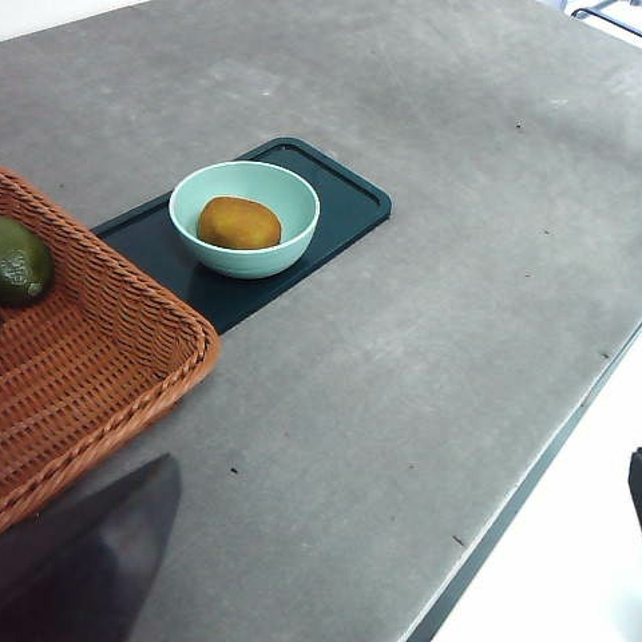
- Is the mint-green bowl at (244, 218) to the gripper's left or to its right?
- Looks like left.
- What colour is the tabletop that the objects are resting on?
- Grey
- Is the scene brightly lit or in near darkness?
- Brightly lit
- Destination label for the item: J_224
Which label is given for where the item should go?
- J_224
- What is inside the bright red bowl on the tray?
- The bowl is mint green, not red; it holds a brownish-yellow, rounded item.
